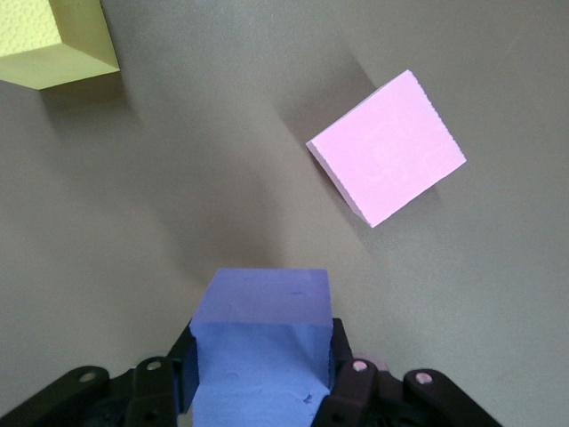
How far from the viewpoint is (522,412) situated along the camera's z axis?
27.9 cm

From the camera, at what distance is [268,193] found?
0.818ft

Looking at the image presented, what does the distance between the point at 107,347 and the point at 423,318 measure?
25.0 cm

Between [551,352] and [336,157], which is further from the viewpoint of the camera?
[551,352]

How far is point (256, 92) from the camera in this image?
0.237 metres

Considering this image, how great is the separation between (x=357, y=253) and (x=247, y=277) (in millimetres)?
110

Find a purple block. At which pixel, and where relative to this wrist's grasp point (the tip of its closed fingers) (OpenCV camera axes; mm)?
[262,347], offset (1, -11, -28)

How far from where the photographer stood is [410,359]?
0.891 ft

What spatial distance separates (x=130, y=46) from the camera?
233 millimetres

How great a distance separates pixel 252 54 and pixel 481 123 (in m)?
0.166

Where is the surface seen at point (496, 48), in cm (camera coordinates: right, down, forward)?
(14.1, -11.4, 23.1)

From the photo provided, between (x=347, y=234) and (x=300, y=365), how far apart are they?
0.434 ft

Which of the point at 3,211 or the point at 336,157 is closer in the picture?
the point at 336,157

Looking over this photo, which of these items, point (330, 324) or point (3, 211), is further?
point (3, 211)

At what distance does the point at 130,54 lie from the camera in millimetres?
233

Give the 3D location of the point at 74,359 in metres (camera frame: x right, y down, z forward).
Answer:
(-0.171, 0.115, 0.275)

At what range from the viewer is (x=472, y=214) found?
25.1cm

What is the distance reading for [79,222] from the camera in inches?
10.00
